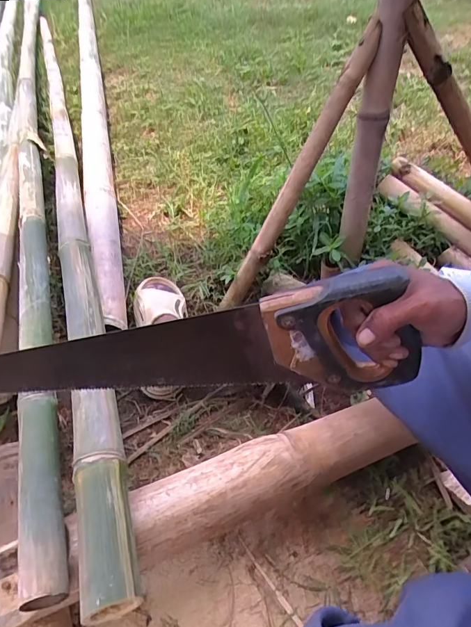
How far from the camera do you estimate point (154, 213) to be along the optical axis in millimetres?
1071

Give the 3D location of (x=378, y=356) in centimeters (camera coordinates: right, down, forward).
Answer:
(12.8, 3.8, 36.8)

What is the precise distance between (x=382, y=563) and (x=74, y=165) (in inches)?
43.84

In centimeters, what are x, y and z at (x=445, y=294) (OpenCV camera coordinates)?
(17.2, -1.5, 33.9)

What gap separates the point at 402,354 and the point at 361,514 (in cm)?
38.2

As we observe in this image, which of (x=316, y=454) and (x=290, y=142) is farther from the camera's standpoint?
(x=290, y=142)

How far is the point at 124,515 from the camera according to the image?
0.441 meters

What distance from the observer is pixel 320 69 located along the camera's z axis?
58.48 inches

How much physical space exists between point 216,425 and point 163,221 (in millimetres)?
545

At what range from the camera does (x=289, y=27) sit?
172.9cm

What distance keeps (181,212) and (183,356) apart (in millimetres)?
717

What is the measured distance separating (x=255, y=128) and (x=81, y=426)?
998mm

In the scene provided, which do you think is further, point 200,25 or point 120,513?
point 200,25

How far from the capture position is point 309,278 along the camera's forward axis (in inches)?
37.94

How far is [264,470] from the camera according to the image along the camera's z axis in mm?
544

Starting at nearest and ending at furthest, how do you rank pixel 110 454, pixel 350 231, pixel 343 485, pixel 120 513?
pixel 120 513
pixel 110 454
pixel 343 485
pixel 350 231

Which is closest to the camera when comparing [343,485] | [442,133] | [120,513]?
[120,513]

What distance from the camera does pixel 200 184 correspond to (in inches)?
42.87

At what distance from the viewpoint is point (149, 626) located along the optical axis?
1.738 ft

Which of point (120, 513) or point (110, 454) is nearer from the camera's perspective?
point (120, 513)

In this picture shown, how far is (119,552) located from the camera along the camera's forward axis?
406 mm

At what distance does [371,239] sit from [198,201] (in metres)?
0.434

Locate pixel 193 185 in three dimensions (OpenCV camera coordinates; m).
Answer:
(-0.111, -0.333, 1.095)
